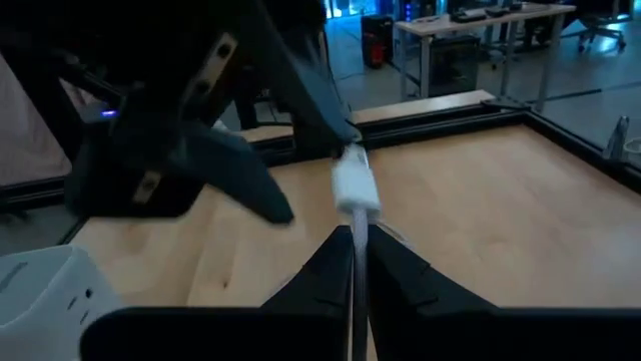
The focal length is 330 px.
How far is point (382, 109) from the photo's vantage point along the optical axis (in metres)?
0.68

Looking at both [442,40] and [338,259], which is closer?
[338,259]

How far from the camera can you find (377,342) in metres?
0.08

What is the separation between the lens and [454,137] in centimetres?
54.3

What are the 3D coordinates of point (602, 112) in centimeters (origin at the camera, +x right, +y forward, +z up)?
(212.6, 243.0, 51.5)

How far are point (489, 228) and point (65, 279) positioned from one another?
0.38m

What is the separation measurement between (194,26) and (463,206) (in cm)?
35.9

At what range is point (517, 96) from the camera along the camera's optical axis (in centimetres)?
287.4

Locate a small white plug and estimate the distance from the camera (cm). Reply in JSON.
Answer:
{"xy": [353, 183], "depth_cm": 10.2}

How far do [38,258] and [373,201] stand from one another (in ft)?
0.69

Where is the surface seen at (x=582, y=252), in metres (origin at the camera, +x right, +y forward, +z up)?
(0.254, 0.313, -0.071)

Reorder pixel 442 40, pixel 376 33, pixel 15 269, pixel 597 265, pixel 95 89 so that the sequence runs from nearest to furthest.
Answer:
pixel 15 269 < pixel 597 265 < pixel 95 89 < pixel 442 40 < pixel 376 33

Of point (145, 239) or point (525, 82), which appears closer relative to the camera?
point (145, 239)

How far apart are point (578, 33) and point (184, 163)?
4.98 m

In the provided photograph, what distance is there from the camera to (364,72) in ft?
12.98

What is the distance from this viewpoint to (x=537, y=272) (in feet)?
0.99

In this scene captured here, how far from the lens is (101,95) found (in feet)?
1.52

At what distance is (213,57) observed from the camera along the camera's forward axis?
14.0 cm
